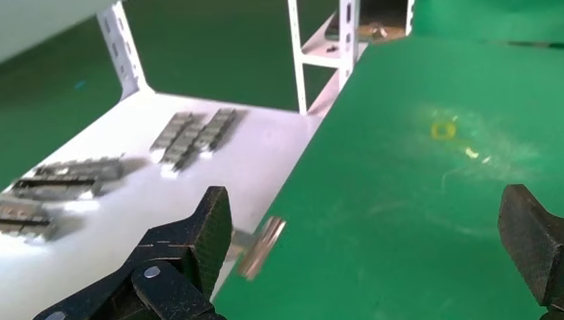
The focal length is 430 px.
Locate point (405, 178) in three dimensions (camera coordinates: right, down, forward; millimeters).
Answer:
(147, 22, 492)

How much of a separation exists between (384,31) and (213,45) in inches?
56.32

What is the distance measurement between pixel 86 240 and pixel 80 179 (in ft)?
0.440

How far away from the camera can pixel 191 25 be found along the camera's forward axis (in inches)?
130.45

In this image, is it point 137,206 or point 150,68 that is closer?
point 137,206

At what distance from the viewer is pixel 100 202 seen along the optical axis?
71.4 centimetres

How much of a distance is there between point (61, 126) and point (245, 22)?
1485mm

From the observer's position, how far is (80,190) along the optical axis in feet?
2.381

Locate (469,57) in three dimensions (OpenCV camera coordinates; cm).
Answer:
(32.7, -17.9, 70.9)

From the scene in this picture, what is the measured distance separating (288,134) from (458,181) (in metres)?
0.393

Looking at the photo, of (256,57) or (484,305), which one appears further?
(256,57)

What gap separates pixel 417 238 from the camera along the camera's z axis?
422mm

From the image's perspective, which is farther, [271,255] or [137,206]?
[137,206]

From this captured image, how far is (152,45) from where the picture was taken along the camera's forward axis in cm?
310.2

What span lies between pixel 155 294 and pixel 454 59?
71.4 centimetres

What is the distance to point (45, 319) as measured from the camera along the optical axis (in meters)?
0.099

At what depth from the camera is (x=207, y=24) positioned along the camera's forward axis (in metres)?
3.291

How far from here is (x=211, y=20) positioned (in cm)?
337.4

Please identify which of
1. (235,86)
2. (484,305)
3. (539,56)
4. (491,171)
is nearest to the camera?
(484,305)

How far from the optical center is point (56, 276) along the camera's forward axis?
0.599 metres

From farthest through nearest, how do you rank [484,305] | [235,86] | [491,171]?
[235,86] → [491,171] → [484,305]

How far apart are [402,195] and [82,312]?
0.414 meters

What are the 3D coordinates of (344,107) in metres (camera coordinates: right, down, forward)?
(0.093, -0.077, 0.621)
